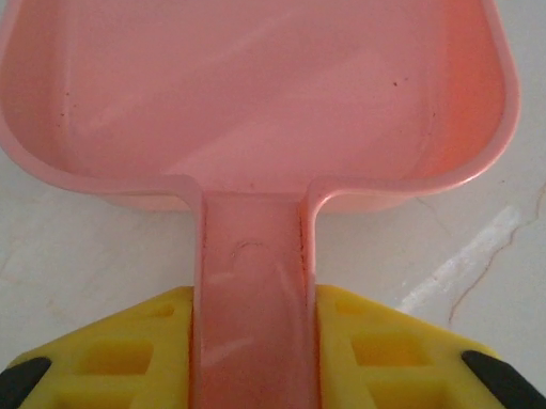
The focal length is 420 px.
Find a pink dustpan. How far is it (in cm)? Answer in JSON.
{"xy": [248, 59], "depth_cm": 14.5}
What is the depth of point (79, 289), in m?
0.131
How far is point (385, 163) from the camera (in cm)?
13.6
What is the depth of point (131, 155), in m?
0.138
